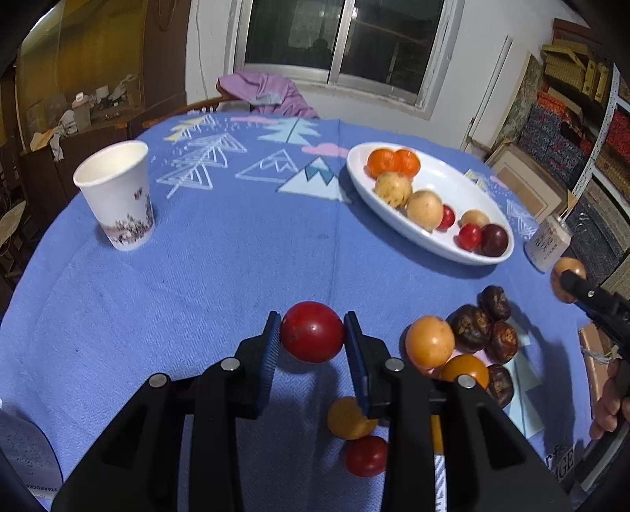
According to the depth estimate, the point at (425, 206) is 0.228 m from the camera.
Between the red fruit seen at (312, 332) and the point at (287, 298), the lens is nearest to the red fruit seen at (312, 332).
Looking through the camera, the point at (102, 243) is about 0.176 m away.
